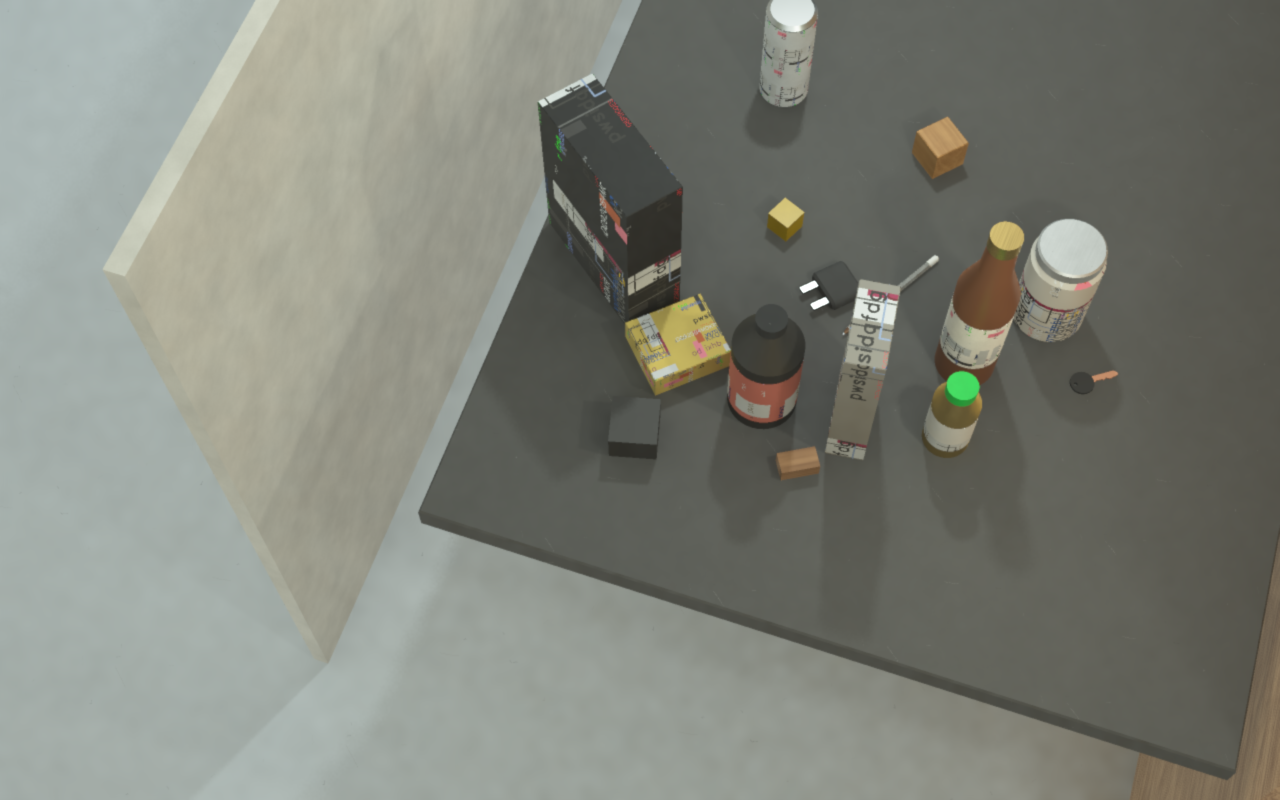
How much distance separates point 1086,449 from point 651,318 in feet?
1.46

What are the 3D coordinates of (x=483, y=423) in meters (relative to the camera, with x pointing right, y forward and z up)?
(-0.154, 1.679, -0.023)

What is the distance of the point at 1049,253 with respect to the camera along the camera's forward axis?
1617mm

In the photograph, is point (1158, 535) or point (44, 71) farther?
point (44, 71)

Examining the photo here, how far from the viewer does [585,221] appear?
1665mm

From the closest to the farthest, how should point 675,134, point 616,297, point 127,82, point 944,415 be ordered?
1. point 944,415
2. point 616,297
3. point 675,134
4. point 127,82

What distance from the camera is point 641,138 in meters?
1.58

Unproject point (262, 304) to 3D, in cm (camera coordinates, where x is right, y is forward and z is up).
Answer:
(-36.6, 165.1, 9.3)

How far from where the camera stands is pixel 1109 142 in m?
1.83

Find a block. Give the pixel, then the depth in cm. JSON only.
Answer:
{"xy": [634, 427], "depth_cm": 163.9}

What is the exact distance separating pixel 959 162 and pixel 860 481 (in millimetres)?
389

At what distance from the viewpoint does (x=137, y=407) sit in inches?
94.04

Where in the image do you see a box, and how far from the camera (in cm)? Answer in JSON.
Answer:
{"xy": [678, 344], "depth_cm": 168.3}

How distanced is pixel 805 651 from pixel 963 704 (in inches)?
8.34

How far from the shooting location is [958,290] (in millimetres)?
1581

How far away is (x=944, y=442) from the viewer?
1630mm

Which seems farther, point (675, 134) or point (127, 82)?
point (127, 82)

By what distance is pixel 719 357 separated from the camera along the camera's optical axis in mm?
1680

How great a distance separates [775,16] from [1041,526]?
0.58 m
